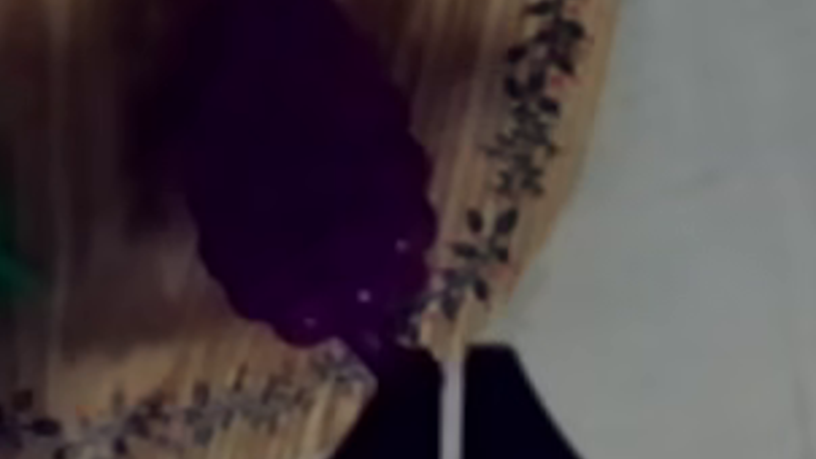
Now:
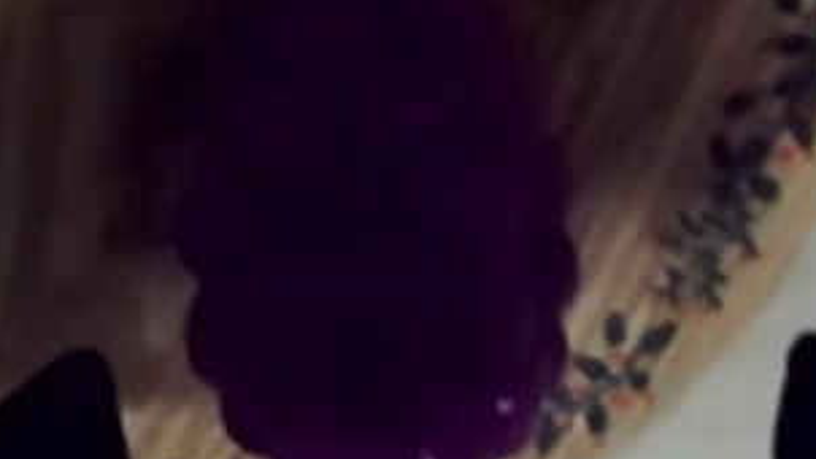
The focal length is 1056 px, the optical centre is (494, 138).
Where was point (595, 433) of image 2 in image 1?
[482, 300]
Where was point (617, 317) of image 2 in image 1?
[474, 212]
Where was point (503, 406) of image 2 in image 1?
[401, 245]
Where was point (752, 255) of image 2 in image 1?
[554, 152]
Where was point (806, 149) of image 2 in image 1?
[570, 75]
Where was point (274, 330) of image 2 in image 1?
[250, 219]
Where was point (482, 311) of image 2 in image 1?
[370, 182]
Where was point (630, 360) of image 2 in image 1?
[492, 241]
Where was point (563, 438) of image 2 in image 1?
[461, 307]
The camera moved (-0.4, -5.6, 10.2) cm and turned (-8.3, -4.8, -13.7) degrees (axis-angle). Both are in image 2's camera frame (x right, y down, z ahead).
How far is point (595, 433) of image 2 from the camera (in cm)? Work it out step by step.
In image 1: (482, 300)
Lens distortion: too large to triangulate
Estimated depth ≈ 21.0 cm
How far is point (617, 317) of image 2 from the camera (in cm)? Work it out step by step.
In image 1: (474, 212)
Lens distortion: small
Without the rotation = (474, 212) rotated by (8.3, 4.8, 13.7) degrees = (563, 64)
Shift in y = 64 − 317 = -253 px
Pixels from centre = 64 − 138 = -74 px
Depth = (focal length × move down − pixels from centre × move ahead) ÷ shift = (1056 × (-5.6) − (-74) × 10.2) ÷ (-253) = (-5913.6 − (-754.8)) ÷ (-253) = -5158.8 ÷ (-253) = 20.4 cm
